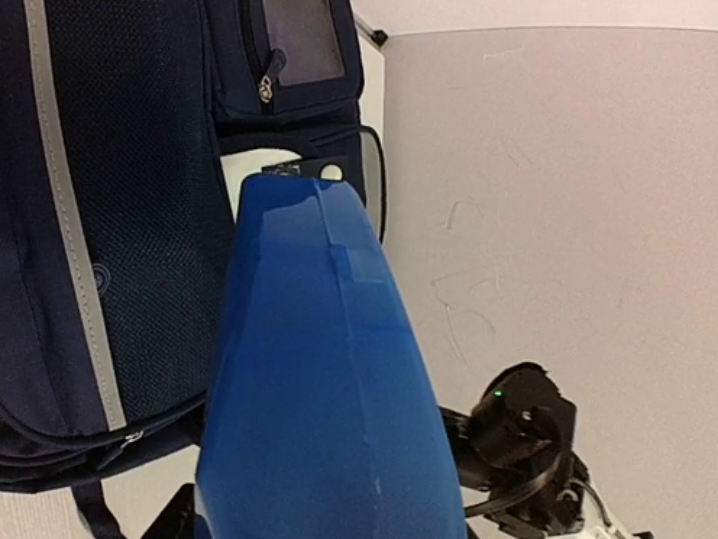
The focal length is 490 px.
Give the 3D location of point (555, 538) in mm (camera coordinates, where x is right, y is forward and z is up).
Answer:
(167, 350, -223)

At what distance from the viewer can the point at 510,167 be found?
722mm

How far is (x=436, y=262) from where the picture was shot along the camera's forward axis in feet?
2.544

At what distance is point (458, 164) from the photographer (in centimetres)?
75.4

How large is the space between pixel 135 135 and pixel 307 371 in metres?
0.157

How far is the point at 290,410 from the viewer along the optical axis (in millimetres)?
79

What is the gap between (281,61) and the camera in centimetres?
30.7

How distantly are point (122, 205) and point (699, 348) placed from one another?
760 millimetres

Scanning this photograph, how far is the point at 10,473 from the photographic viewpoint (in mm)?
184

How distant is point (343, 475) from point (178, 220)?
0.588 ft

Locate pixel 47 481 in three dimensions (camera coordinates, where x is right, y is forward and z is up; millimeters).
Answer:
(-161, 206, -114)

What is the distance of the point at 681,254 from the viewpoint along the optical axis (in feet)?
2.052

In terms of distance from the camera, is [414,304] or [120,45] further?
[414,304]

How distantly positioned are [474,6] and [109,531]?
2.527 feet

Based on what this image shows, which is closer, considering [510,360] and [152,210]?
[152,210]

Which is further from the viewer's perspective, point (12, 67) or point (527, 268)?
point (527, 268)

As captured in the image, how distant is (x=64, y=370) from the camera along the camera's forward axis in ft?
0.580

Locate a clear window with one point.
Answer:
[297,35]
